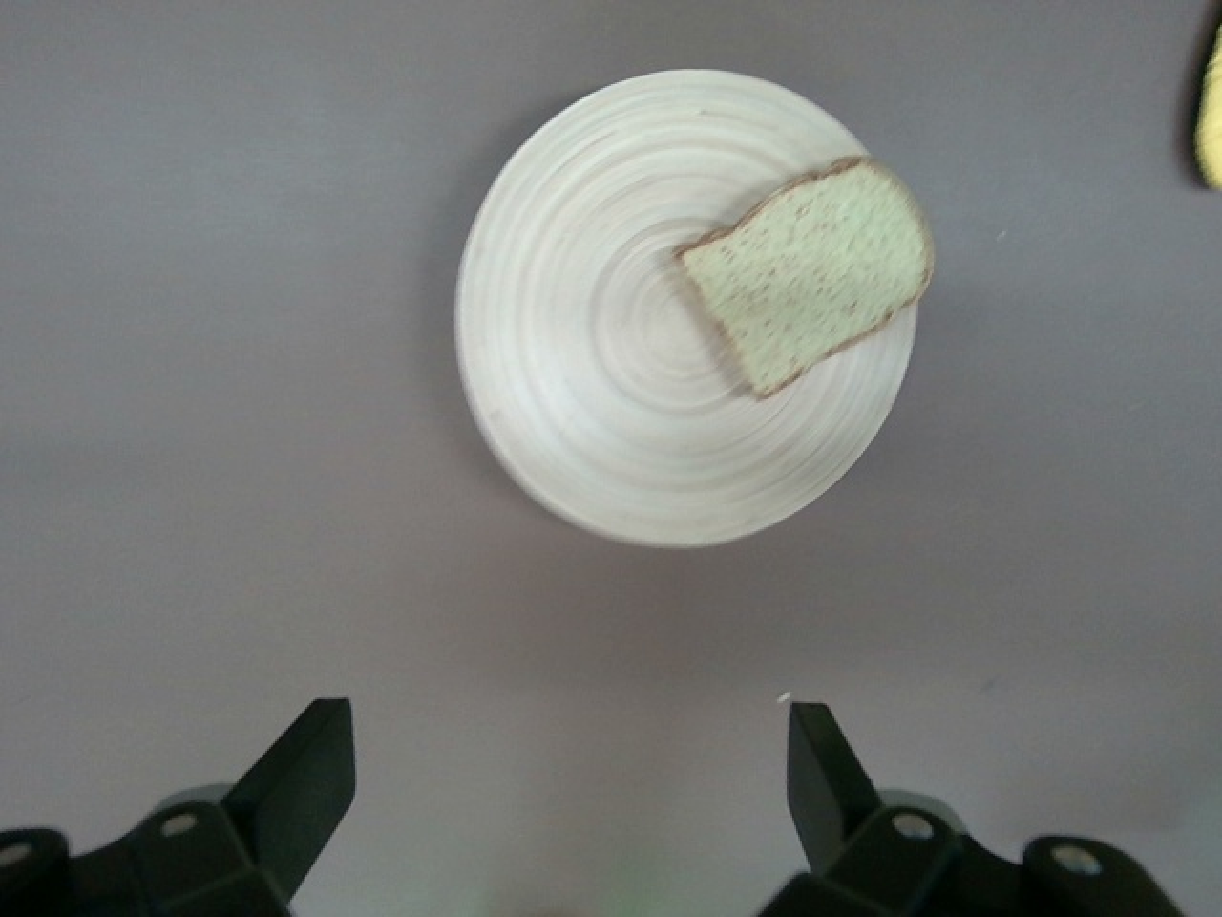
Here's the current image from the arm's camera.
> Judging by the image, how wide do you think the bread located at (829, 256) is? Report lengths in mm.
141 millimeters.
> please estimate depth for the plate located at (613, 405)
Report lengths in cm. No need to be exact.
51 centimeters.
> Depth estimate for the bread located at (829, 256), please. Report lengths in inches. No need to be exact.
18 inches.
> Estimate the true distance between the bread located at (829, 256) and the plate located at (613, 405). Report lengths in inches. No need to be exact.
7 inches.
